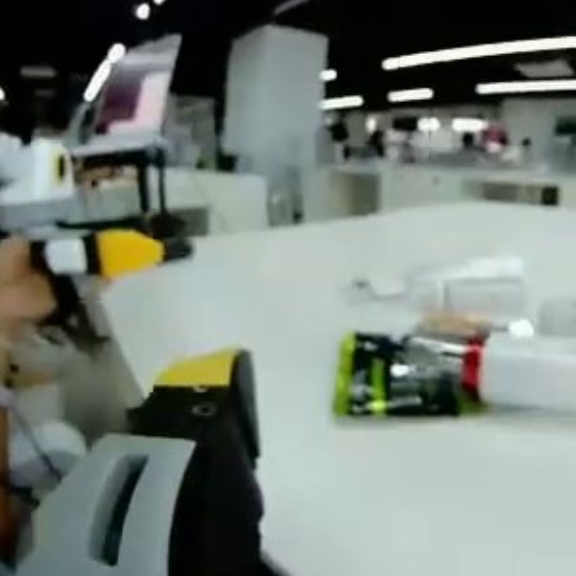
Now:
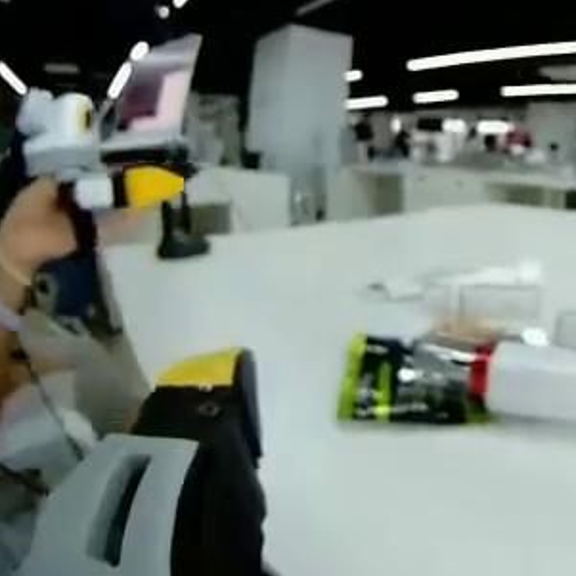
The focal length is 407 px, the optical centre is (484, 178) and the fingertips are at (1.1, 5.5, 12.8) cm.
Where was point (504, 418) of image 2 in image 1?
[497, 407]
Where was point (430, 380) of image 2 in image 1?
[423, 374]
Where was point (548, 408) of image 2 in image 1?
[540, 396]
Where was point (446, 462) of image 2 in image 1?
[442, 453]
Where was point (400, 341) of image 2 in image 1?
[390, 337]
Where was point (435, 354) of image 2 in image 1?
[427, 348]
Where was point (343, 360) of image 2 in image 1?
[335, 357]
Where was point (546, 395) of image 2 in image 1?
[538, 384]
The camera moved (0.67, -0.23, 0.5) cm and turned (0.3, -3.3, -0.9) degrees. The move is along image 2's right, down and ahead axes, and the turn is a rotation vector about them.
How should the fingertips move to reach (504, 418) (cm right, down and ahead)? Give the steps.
In image 1: (497, 407)
Lens distortion: too large to triangulate
Depth: about 22.1 cm
Right of the camera: about 1.2 cm
Down from the camera: about 14.9 cm
Offset = (right, down, depth) - fingertips = (1.2, 14.9, 22.1) - (1.1, 5.5, 12.8) = (0.1, 9.4, 9.3) cm
Between the fingers? no
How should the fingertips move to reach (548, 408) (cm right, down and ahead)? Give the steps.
In image 1: (540, 396)
Lens distortion: too large to triangulate
Depth: about 21.4 cm
Right of the camera: about 3.8 cm
Down from the camera: about 13.8 cm
Offset = (right, down, depth) - fingertips = (3.8, 13.8, 21.4) - (1.1, 5.5, 12.8) = (2.7, 8.3, 8.6) cm
Between the fingers? no
